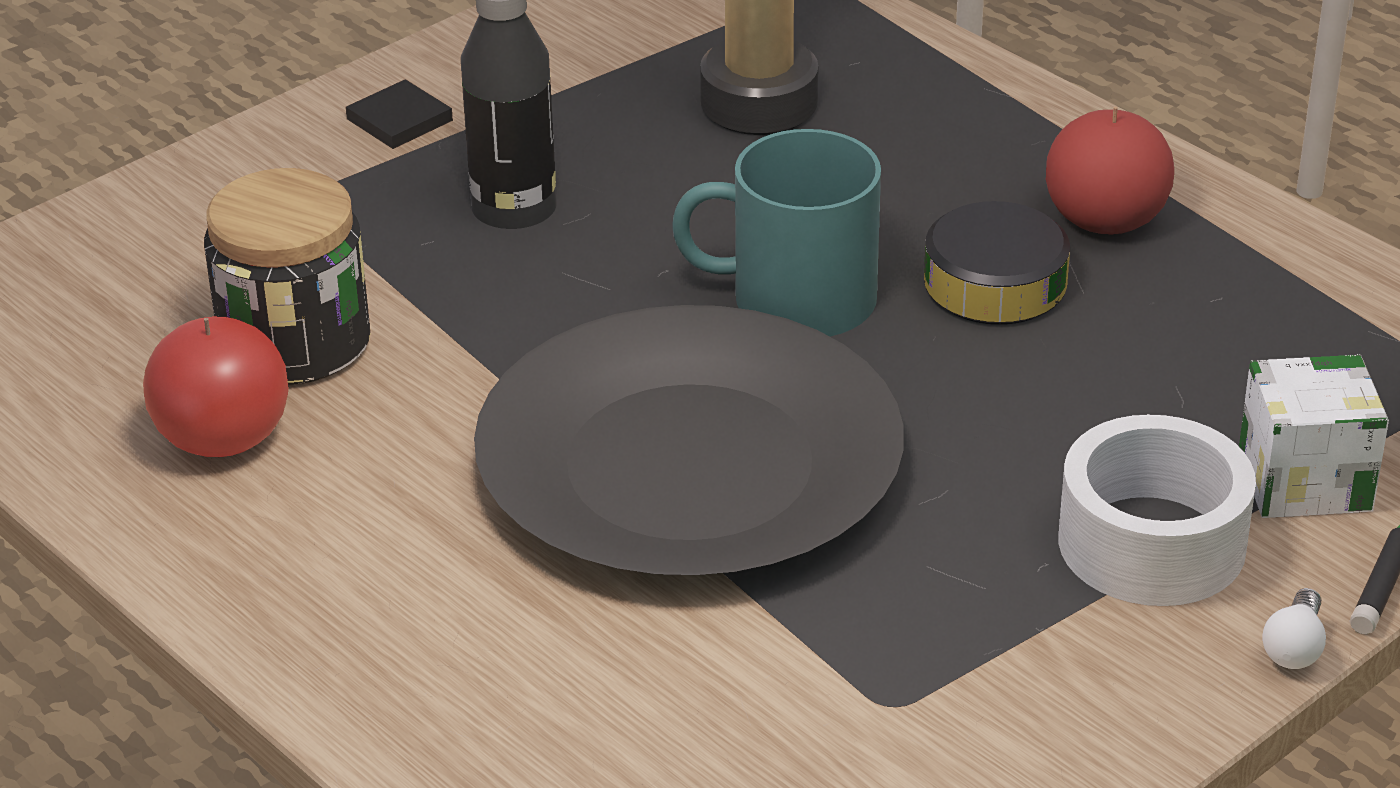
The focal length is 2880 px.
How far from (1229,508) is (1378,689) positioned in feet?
3.585

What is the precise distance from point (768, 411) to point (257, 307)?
292mm

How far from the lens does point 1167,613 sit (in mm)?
1491

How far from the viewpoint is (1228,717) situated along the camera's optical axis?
4.692ft

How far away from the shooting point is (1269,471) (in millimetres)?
1528

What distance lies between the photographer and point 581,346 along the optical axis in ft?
5.397

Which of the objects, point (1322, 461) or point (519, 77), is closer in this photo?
point (1322, 461)

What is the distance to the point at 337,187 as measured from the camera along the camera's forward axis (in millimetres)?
1636

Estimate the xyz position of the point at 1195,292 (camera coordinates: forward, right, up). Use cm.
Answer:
(171.1, 29.4, 6.0)

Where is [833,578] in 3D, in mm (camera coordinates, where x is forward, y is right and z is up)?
(1515, 70, -97)

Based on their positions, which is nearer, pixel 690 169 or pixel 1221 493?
pixel 1221 493

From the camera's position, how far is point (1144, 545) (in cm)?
147.2

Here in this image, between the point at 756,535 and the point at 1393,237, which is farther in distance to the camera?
the point at 1393,237

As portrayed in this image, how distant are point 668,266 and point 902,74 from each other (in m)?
0.265

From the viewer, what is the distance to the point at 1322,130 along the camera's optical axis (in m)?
3.050

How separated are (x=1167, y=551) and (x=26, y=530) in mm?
609

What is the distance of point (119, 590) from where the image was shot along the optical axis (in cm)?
151.5

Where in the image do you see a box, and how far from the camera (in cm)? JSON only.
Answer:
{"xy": [1313, 435], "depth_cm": 151.4}
